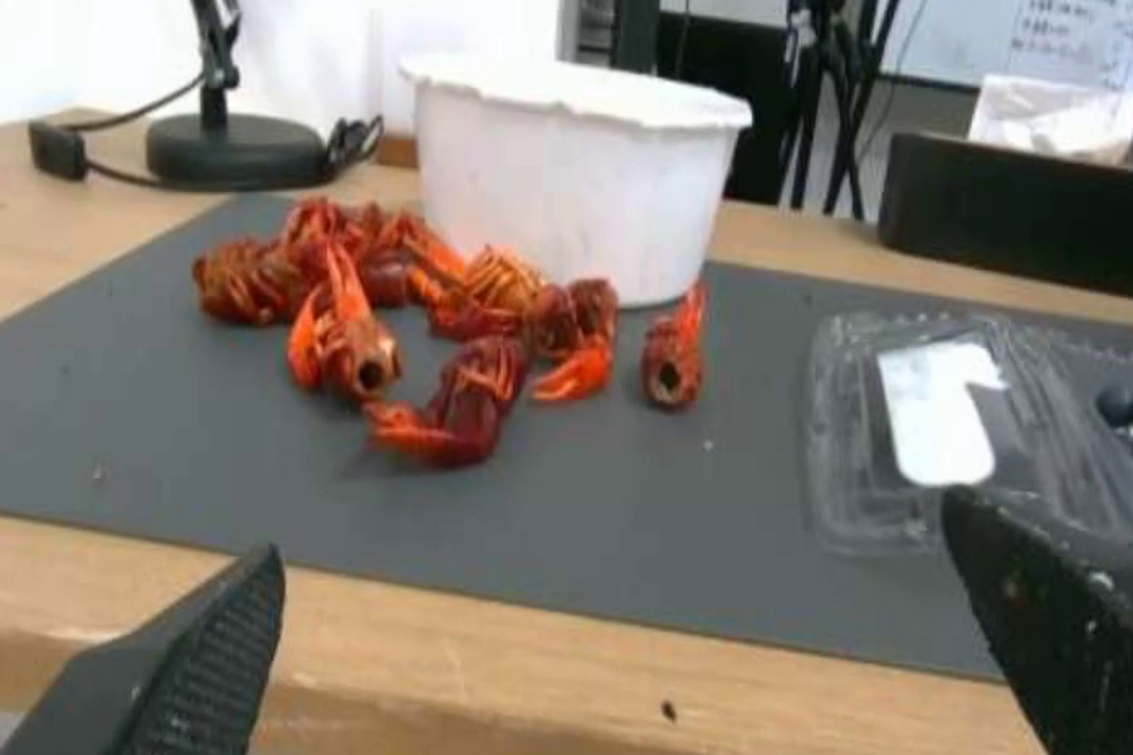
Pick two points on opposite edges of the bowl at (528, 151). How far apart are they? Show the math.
Actual size: about 18.6 cm
Edges: (416, 114), (715, 214)
Size in the image = sqrt((715 - 416)^2 + (214 - 114)^2) = 315 px
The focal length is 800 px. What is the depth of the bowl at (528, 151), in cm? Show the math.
Distance = focal length * actual size / size in the image = 800 * 18.6 / 315 = 47.2 cm
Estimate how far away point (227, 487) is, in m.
0.286
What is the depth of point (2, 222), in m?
0.503
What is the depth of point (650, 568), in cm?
27.0
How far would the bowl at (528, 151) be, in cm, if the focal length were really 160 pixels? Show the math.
Distance = focal length * actual size / size in the image = 160 * 18.6 / 315 = 9.4 cm
